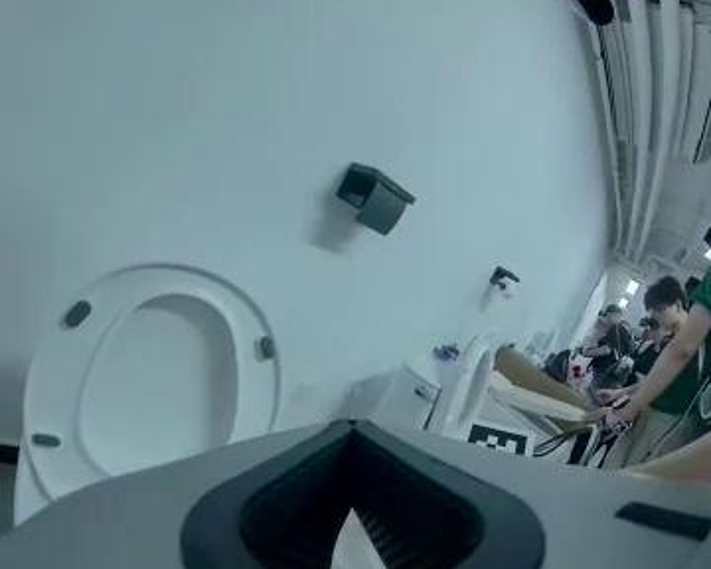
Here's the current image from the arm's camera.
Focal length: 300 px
### Compute the depth of the surface at (516, 135) in camera coordinates.
45.4 inches

### Measure how far the white wall located at (109, 64) and the surface at (208, 182) are from each other.
12.0 inches

### If I'm looking through this camera, how far away is the white wall located at (109, 64)?
14.2 inches

